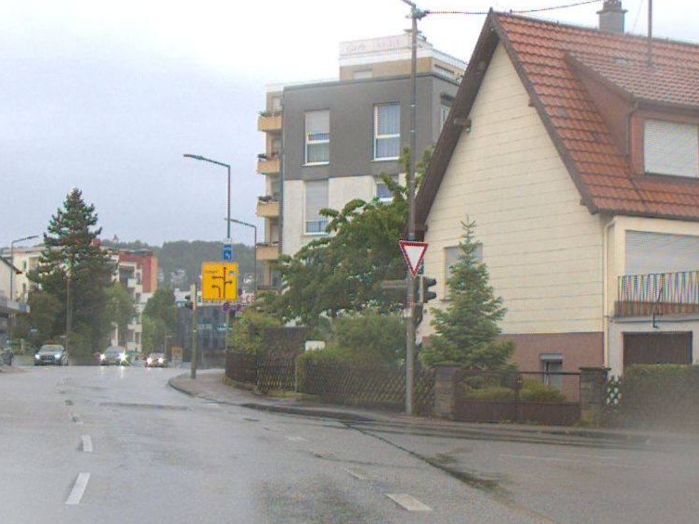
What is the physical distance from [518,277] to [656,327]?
4776mm

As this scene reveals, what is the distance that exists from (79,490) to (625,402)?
1666 centimetres

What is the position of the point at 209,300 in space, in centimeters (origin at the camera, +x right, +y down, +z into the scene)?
(-584, 151, 6234)

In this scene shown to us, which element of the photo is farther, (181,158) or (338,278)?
(181,158)

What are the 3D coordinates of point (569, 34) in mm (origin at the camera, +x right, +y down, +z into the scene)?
(5373, -5270, 36970)

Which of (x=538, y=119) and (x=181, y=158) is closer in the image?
(x=538, y=119)

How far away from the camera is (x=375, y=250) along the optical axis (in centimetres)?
4119

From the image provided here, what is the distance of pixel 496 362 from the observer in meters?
32.0

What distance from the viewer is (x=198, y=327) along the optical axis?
62166mm

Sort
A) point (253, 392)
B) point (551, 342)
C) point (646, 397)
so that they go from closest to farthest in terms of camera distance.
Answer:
point (646, 397) → point (551, 342) → point (253, 392)

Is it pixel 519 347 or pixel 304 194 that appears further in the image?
pixel 304 194

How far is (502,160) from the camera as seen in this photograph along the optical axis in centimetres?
3640

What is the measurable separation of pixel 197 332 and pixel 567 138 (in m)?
20.6

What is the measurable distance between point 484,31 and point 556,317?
22.9 feet

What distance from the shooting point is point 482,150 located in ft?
122

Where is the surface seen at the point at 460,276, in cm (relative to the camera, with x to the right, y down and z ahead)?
(241, 31, 3251)

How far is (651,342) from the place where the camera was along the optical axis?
31.9 m

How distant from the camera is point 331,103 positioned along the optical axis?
212 ft

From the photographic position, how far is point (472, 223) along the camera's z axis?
122ft

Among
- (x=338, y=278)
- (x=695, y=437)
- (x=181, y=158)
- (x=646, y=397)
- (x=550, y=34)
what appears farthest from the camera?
(x=181, y=158)

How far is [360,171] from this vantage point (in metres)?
63.7

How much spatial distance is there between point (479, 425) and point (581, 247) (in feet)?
21.3

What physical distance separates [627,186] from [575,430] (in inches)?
324
